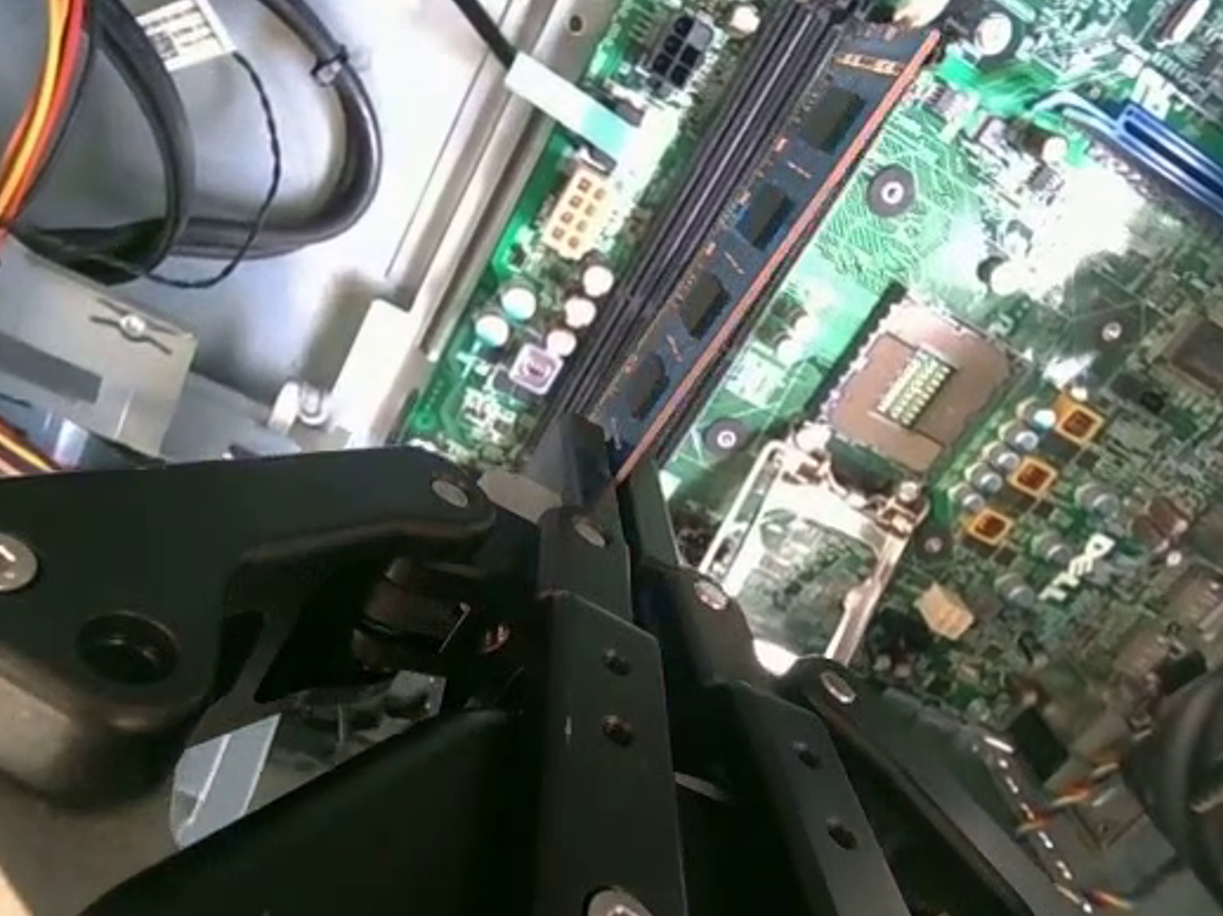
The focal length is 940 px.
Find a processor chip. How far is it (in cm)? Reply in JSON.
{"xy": [926, 376], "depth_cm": 25.3}
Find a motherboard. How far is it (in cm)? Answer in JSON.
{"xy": [936, 272], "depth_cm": 24.0}
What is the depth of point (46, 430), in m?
0.254
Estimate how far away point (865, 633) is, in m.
0.292
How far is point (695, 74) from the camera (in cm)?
21.2
